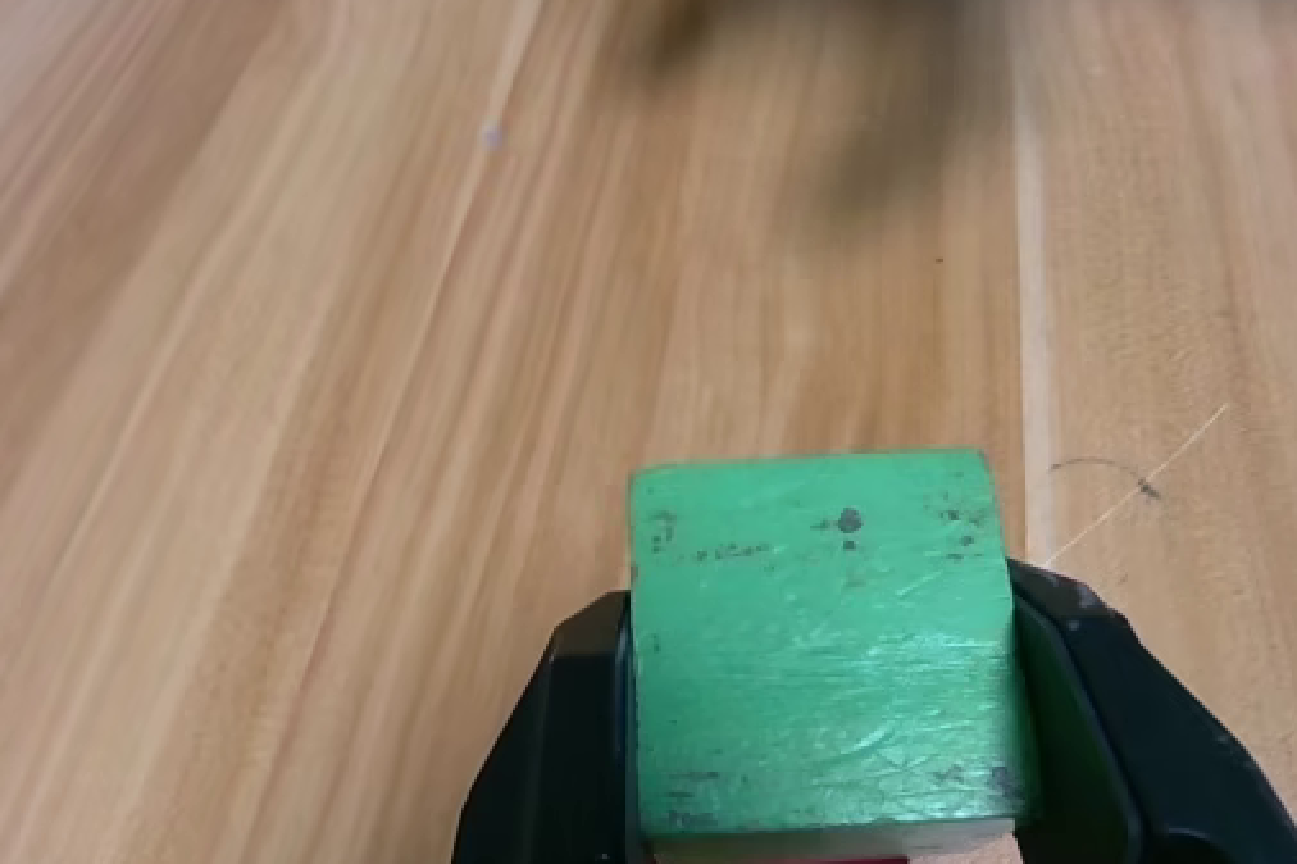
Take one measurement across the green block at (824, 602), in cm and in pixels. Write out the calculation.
True size ~ 4.7 cm
Opposite edges: (817, 455), (838, 856)
Size in pixels = sqrt((838 - 817)**2 + (856 - 455)**2) = 402 px
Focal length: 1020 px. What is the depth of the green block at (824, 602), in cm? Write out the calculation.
Distance from the camera = focal length * true size / size in pixels = 1020 * 4.7 / 402 = 11.9 cm
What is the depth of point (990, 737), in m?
0.108
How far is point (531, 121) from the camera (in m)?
0.283
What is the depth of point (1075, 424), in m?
0.225
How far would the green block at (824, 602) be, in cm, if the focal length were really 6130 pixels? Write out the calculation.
Distance from the camera = focal length * true size / size in pixels = 6130 * 4.7 / 402 = 71.7 cm
